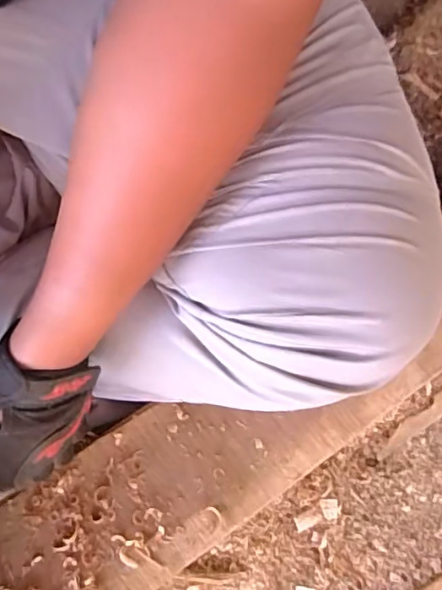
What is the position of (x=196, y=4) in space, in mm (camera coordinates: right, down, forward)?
(-12, -132, 285)

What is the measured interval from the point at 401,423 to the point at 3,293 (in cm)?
36.1

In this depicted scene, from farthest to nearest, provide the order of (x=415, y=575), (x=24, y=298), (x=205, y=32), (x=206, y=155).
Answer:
(x=415, y=575) → (x=24, y=298) → (x=206, y=155) → (x=205, y=32)

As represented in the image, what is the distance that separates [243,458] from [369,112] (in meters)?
0.254

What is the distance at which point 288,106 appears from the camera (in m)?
0.353

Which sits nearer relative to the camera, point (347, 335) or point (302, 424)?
point (347, 335)

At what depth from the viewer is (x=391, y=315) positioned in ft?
1.095

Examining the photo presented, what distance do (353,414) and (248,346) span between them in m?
0.144

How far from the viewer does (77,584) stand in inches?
15.28

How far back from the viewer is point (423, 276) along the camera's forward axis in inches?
13.91

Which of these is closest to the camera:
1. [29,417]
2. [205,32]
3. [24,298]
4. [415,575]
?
[205,32]

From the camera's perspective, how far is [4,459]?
0.363 metres

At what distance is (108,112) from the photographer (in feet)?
1.033

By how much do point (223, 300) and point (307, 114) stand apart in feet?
0.384

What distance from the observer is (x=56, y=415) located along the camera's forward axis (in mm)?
372

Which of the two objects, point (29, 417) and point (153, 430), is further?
point (153, 430)

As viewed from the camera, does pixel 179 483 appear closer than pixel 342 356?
No

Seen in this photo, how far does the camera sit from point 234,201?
0.353 metres

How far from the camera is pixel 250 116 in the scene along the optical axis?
1.033 ft

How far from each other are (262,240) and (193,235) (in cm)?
4.3

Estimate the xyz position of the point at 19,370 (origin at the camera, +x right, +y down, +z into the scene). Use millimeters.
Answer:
(-121, 46, 338)

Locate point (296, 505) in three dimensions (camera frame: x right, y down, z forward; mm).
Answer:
(67, 185, 490)

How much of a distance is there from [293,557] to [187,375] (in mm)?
212
